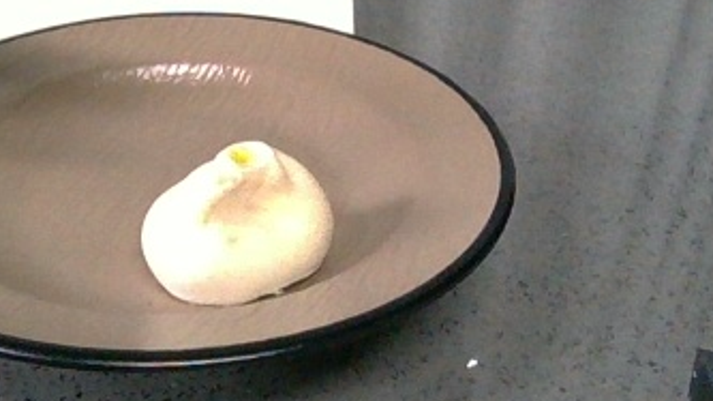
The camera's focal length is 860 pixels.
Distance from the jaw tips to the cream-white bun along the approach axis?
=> 124 mm
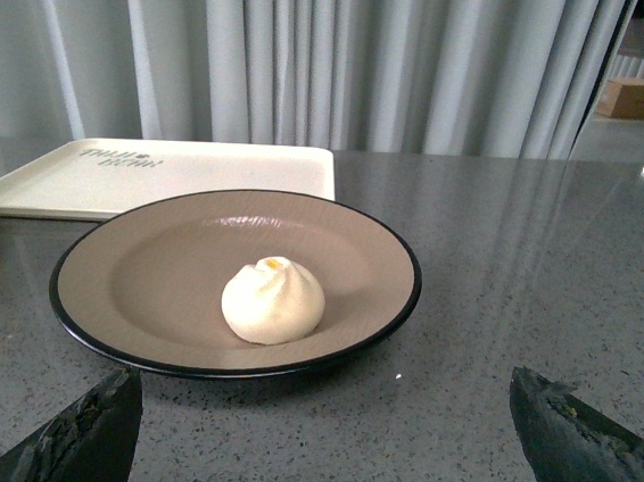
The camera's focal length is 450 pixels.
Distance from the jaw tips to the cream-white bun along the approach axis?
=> 124 mm
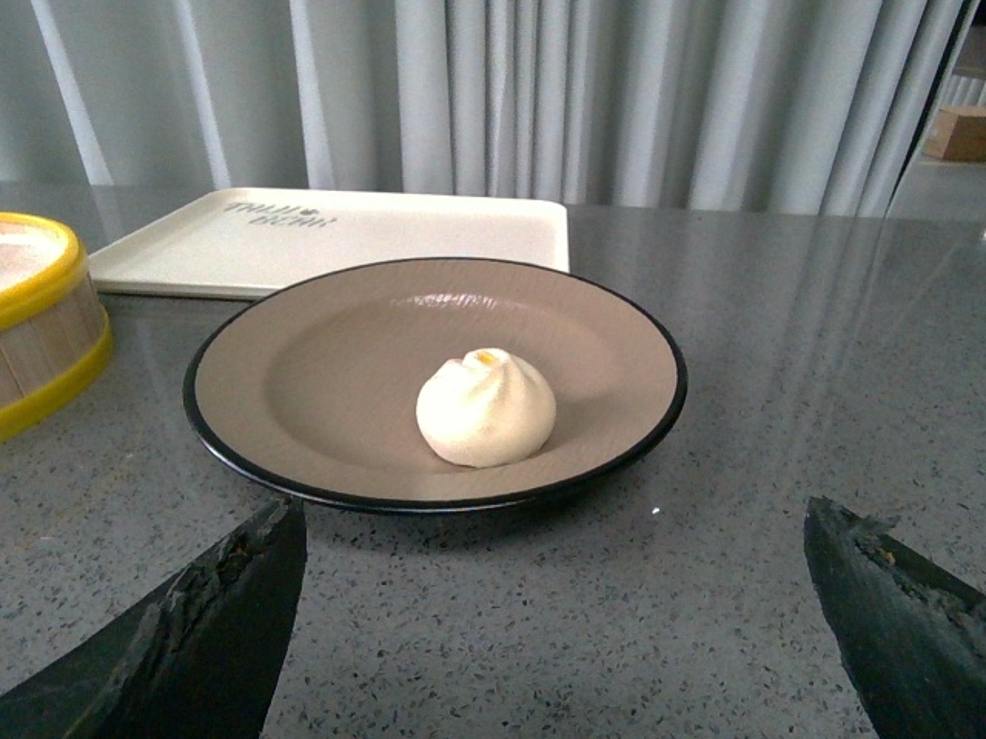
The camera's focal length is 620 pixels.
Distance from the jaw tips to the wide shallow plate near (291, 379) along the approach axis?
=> 185 mm
